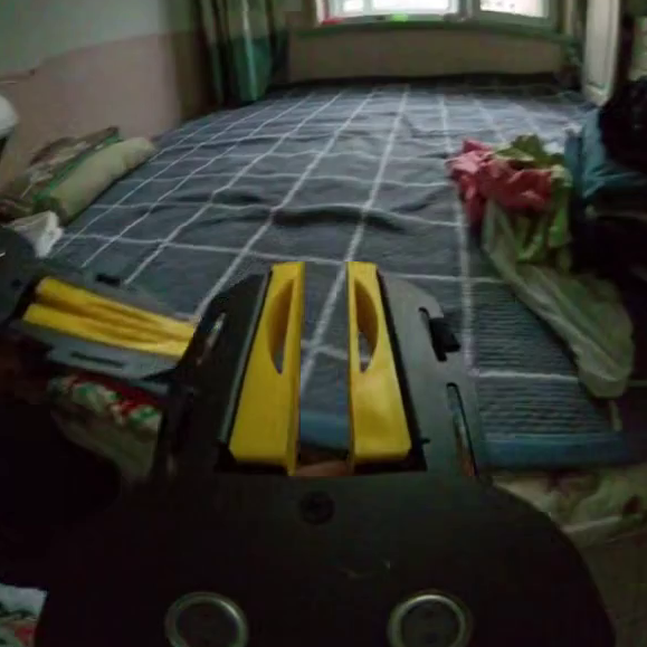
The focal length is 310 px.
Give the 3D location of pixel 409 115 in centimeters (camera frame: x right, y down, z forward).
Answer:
(41.3, -98.6, 125.3)

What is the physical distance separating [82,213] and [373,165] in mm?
1119

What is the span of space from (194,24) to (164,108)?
777mm

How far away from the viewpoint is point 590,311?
41.5 centimetres

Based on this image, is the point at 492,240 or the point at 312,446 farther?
the point at 492,240

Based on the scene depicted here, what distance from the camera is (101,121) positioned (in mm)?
1316

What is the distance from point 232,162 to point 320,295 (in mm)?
794

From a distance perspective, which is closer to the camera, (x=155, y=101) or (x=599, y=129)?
(x=599, y=129)

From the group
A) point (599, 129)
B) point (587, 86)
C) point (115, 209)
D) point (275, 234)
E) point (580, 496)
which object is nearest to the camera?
point (580, 496)

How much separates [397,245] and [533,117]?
52.95 inches

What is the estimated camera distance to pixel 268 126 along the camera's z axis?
1.352 m

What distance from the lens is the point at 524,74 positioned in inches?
59.50

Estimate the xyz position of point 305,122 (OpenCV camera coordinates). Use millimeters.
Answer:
(-97, -962, 1311)

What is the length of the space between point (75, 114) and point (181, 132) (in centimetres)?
67.5

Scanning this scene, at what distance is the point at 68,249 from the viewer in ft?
2.589

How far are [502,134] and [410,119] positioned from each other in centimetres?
43.8

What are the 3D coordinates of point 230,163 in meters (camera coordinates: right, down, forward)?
(-0.351, -0.575, 1.028)

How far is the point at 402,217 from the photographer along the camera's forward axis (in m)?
0.696

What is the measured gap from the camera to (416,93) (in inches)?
61.89

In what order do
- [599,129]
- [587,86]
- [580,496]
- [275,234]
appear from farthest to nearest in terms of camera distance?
[587,86], [275,234], [599,129], [580,496]

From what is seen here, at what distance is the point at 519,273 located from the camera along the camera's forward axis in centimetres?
50.4

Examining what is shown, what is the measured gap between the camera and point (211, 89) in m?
1.945

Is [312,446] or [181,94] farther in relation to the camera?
[181,94]
